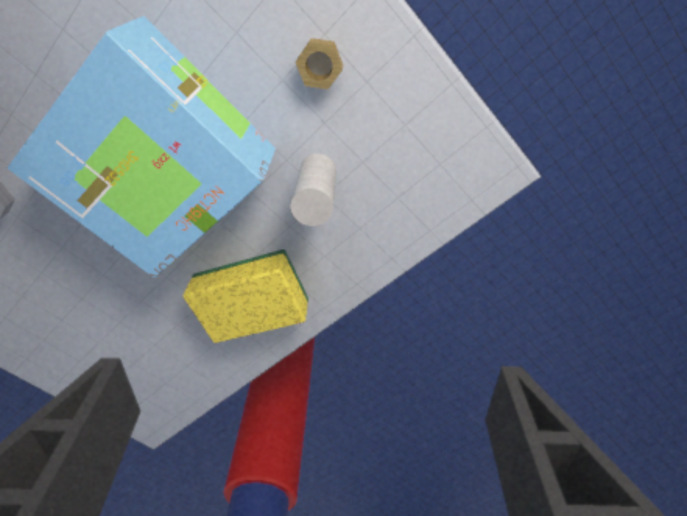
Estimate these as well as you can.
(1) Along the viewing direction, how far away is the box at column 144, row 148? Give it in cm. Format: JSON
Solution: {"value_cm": 28.8}
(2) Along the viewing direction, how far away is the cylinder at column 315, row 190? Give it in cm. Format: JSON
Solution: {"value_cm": 29.9}
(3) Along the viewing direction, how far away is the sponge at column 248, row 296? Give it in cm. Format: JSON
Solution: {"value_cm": 38.1}
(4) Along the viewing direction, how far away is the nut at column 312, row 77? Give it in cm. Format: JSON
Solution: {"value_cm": 30.6}
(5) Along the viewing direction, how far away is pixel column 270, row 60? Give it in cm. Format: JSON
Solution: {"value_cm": 31.1}
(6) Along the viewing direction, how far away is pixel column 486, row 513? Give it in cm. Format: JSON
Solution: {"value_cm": 178.0}
